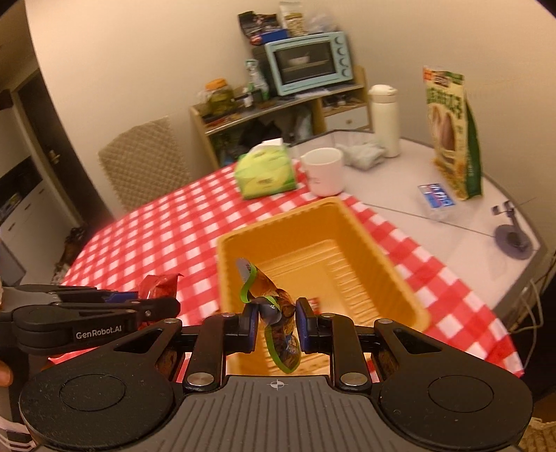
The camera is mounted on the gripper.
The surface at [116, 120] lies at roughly 1.195 m from the camera.
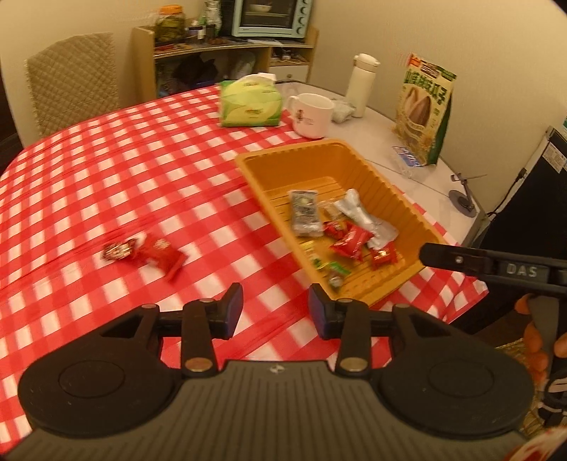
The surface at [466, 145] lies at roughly 0.846 m from the camera.
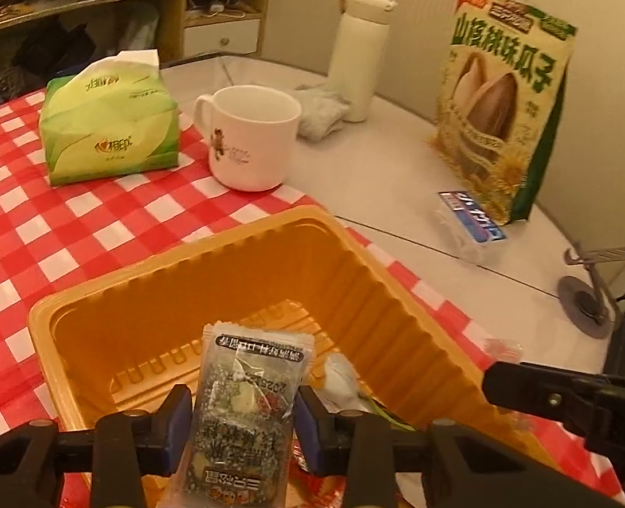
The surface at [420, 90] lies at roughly 1.011 m from the camera.
